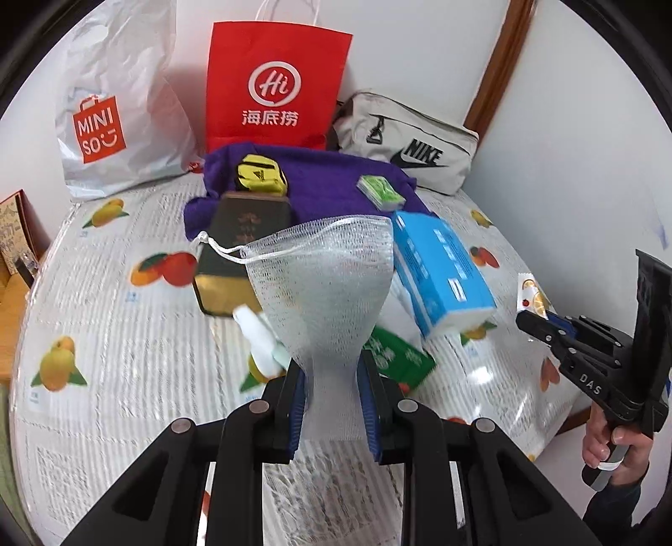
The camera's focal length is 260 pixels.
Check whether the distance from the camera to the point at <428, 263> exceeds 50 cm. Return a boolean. false
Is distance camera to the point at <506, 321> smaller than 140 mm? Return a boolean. false
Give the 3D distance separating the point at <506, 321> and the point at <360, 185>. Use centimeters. about 32.6 cm
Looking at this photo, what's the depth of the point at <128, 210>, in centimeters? about 28.0 cm
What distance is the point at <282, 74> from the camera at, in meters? about 0.299 m
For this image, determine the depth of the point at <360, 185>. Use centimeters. about 41.6 cm
